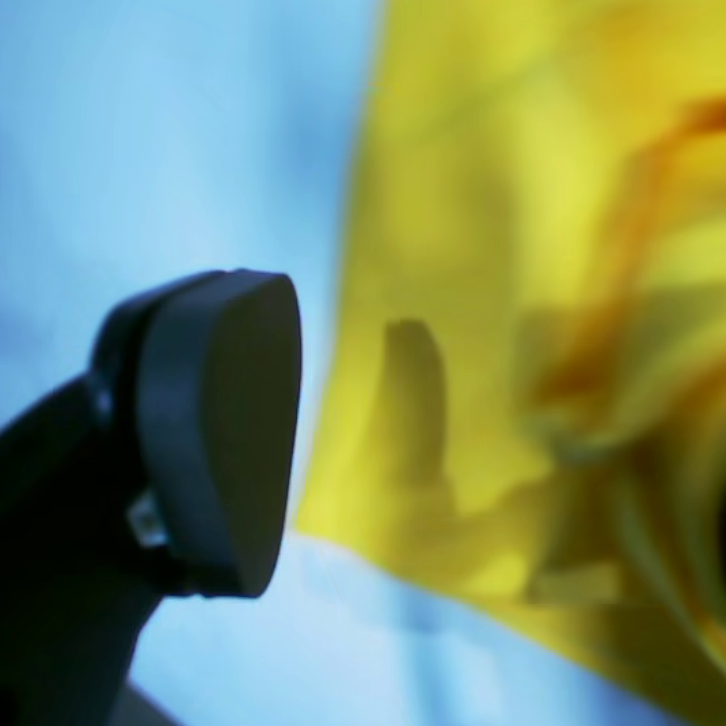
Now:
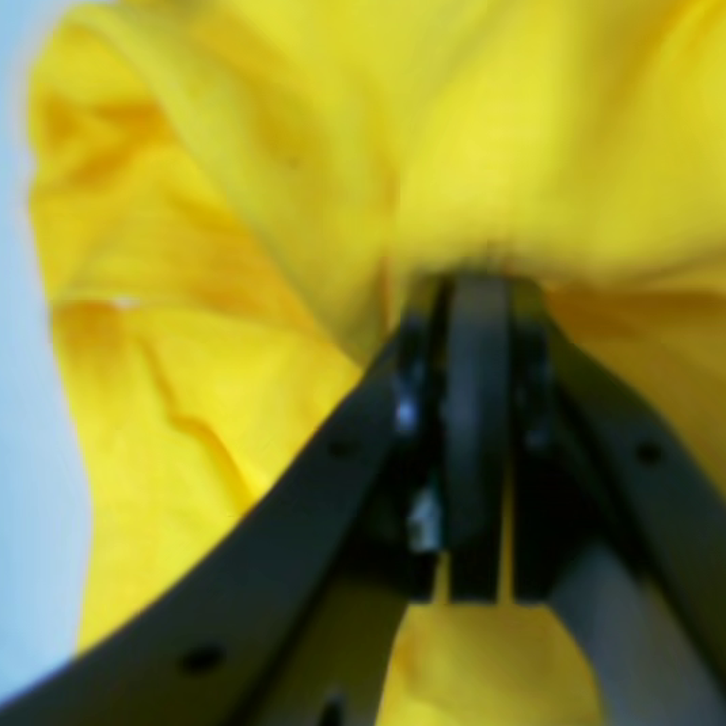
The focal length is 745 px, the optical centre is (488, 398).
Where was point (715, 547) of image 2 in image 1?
on the gripper
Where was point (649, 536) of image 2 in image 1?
on the gripper
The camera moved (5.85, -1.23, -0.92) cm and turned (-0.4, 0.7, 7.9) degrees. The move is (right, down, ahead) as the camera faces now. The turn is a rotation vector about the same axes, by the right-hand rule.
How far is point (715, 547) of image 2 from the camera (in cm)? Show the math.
Match in image 1: it moves with the camera, so can't triangulate
Depth by eye: about 7.1 cm
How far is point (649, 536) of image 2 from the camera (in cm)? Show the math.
Match in image 1: it moves with the camera, so can't triangulate
Depth by eye: about 7.1 cm
